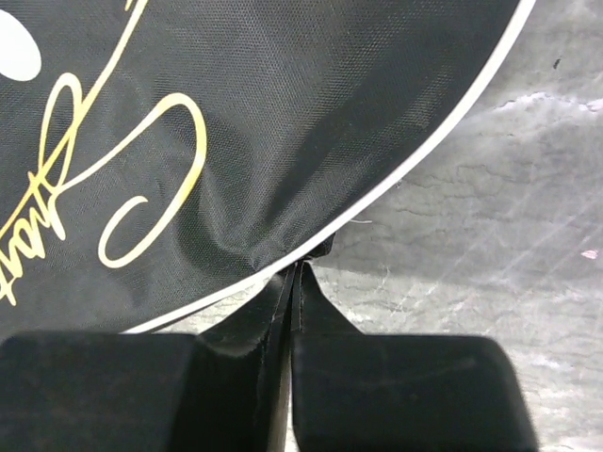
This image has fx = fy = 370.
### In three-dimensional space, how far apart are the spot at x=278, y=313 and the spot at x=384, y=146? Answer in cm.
6.3 cm

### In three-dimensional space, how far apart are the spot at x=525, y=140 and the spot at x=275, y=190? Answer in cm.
8.5 cm

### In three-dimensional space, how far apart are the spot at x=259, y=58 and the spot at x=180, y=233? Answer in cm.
7.7 cm

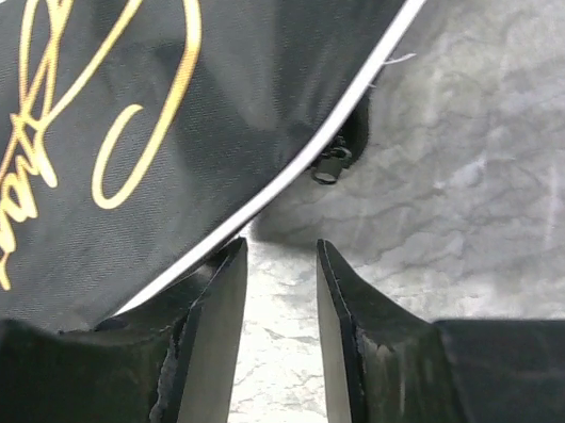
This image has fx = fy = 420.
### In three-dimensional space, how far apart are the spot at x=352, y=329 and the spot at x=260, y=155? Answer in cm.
6.9 cm

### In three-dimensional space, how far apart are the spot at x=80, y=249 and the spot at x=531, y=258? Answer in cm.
16.2 cm

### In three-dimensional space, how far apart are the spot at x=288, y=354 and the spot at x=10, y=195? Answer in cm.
12.7 cm

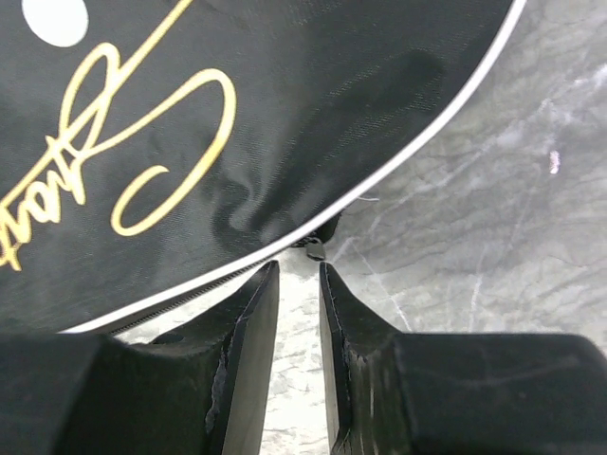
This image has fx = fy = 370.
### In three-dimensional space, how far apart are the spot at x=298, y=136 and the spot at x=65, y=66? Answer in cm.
9.7 cm

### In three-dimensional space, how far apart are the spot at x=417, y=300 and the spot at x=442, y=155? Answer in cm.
6.5 cm

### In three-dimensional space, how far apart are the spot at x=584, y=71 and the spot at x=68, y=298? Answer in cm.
21.7 cm

